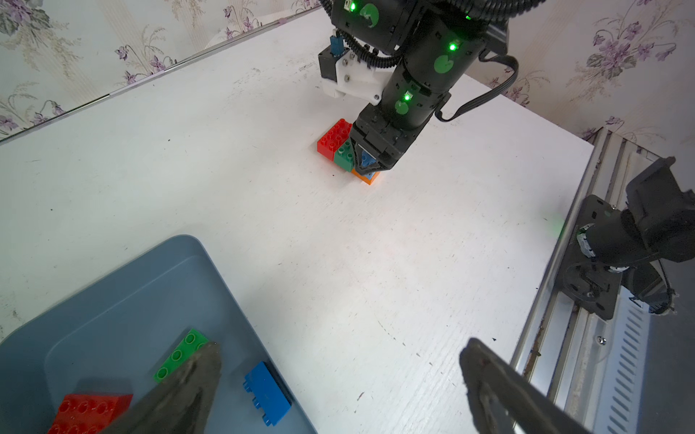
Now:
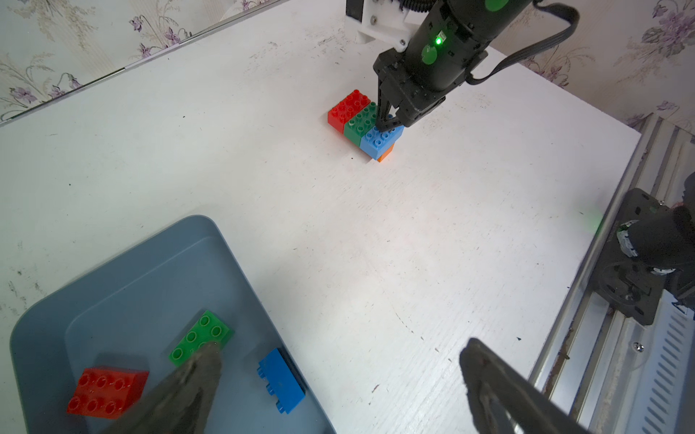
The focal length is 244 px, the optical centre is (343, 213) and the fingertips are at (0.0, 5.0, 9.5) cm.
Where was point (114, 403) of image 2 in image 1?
[96, 428]
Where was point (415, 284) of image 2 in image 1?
[395, 292]
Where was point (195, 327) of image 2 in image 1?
[180, 346]
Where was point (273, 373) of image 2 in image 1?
[259, 386]
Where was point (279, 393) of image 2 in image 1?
[265, 406]
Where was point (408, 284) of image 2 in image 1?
[389, 293]
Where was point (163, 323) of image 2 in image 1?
[147, 344]
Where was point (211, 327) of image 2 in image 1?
[196, 345]
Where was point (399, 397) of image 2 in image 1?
[384, 403]
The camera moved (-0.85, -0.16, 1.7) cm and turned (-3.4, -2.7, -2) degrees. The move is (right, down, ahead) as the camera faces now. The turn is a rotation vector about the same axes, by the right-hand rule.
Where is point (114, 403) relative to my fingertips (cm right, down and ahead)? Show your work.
Match in image 1: (96, 428)
Lens distortion: small
Without the rotation = (96, 428) rotated by (3.4, 2.7, 2) degrees = (122, 387)
Shift in y = 387 - 403 = -16 px
Pixels from centre = 387 - 213 = 174 px
Depth = (focal length * move down - pixels from centre * move ahead) / shift = (244 * (-0.16) - 174 * 1.7) / (-16) = (-39.04 - 295.8) / (-16) = -334.84 / (-16) = 20.9 cm
Right of the camera ~ -19.7 cm
Down from the camera ~ 15.3 cm
From the fingertips = (right, down, depth) - fingertips = (-19.7, 15.3, 20.9) - (0.0, 5.0, 9.5) = (-19.7, 10.3, 11.4) cm
Between the fingers? no
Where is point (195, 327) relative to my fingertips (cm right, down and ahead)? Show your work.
Match in image 1: (180, 346)
Lens distortion: small
Without the rotation = (180, 346) rotated by (3.4, 2.7, 2) degrees = (196, 319)
Shift in y = 319 - 327 = -8 px, too small to triangulate
Depth ~ 24.1 cm
Right of the camera ~ -14.7 cm
Down from the camera ~ 10.6 cm
From the fingertips = (right, down, depth) - fingertips = (-14.7, 10.6, 24.1) - (0.0, 5.0, 9.5) = (-14.7, 5.6, 14.6) cm
Between the fingers? no
